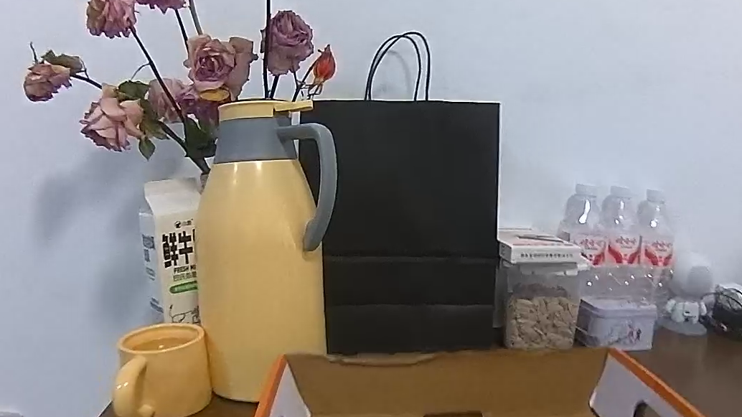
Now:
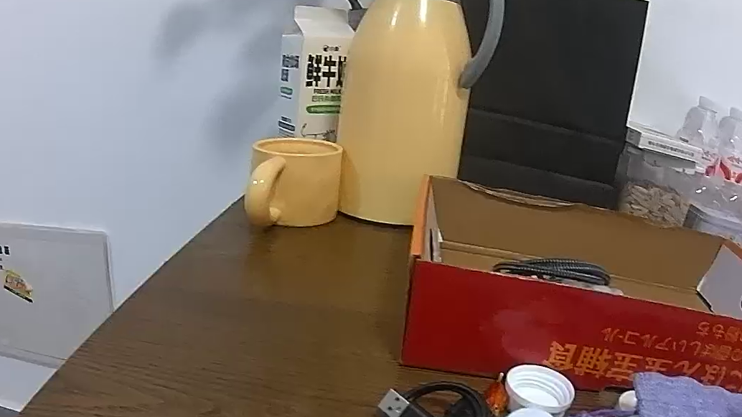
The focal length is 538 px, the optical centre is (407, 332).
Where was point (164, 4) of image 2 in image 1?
[36, 182]
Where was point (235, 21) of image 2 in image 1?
[102, 194]
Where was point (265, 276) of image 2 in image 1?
out of view
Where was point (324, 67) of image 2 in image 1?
[180, 244]
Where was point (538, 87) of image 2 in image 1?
[399, 220]
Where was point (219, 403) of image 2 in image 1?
out of view
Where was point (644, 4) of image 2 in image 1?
[495, 107]
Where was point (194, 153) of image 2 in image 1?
[86, 331]
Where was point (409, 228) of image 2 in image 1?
hidden
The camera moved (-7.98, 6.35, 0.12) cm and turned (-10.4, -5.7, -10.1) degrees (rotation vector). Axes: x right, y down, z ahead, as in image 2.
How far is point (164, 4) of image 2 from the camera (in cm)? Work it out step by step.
Match in image 1: (36, 182)
Lens distortion: too large to triangulate
Estimated depth ≈ 67.5 cm
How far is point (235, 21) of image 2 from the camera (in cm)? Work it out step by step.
Match in image 1: (102, 194)
Lens distortion: too large to triangulate
Estimated depth ≈ 69.2 cm
